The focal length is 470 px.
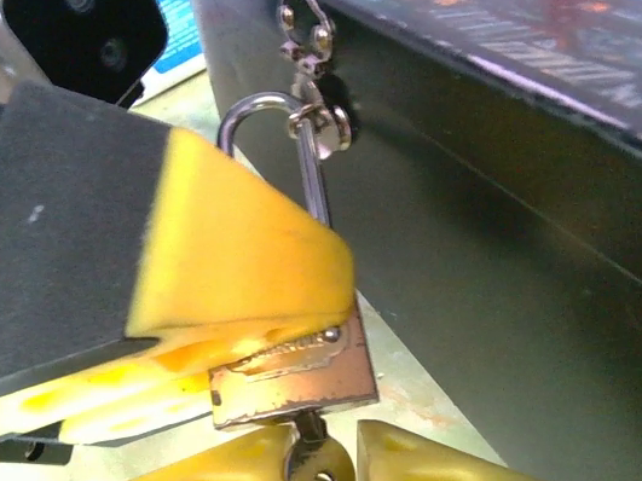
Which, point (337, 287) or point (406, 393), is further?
point (406, 393)

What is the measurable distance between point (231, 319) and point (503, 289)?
6.0 cm

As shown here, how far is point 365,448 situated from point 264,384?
0.020 metres

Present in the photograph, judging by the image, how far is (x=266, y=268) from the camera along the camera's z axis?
73 mm

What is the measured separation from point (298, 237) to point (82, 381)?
40 mm

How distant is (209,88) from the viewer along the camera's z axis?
36.4cm

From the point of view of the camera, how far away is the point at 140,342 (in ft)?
0.199

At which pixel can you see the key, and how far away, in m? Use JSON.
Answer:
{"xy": [316, 471], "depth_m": 0.080}

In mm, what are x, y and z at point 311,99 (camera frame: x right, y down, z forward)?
(-2, -34, 117)

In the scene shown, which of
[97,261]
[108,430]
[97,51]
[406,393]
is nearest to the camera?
[97,261]

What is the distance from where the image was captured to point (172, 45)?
0.354 m

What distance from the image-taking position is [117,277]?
6.3cm

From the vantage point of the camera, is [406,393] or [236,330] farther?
[406,393]

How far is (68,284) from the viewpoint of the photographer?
63 mm

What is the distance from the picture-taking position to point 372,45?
0.305 feet

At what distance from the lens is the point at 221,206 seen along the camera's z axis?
0.072 meters

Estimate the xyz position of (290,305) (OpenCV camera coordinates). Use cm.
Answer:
(-0.5, 1.0, 7.3)

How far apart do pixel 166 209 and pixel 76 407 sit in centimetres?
3.7
